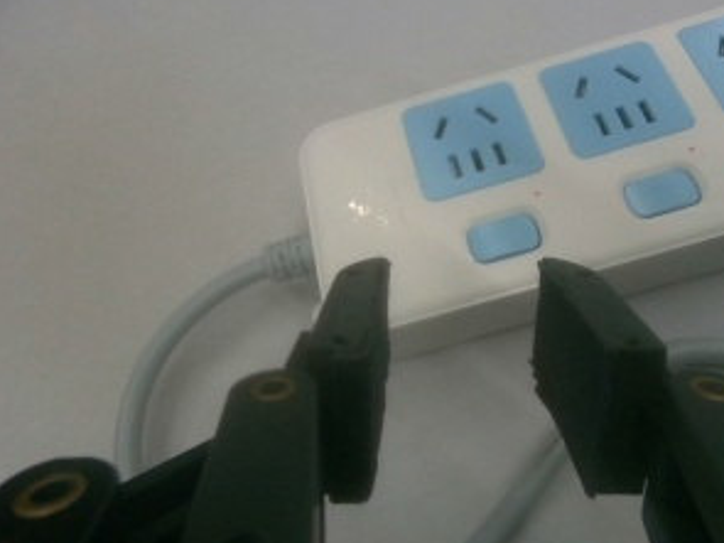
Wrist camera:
Need the closer of the spot at pixel column 335, row 97 and the spot at pixel column 457, row 448 to the camera. -> The spot at pixel column 457, row 448.
distance from camera to the spot at pixel column 308, row 42? Round it. Write numbers in words. -> Twenty-two centimetres.
Let me check the distance from the spot at pixel column 308, row 42 to the spot at pixel column 418, row 377. Round it. Write numbers in words. -> Fifteen centimetres.
Range to the spot at pixel column 612, row 372? Round it. Write numbers in words. -> Seven centimetres.
Estimate how far from the lens the spot at pixel column 423, row 158 is. Round it. Write numbers in words. -> Fifteen centimetres.
What's the depth to the spot at pixel column 600, row 133? Round it. Write numbers in words. -> Fourteen centimetres.
From where this photo was taken, how far away is the spot at pixel column 418, row 377? Round it. Write numbers in words. -> Sixteen centimetres.
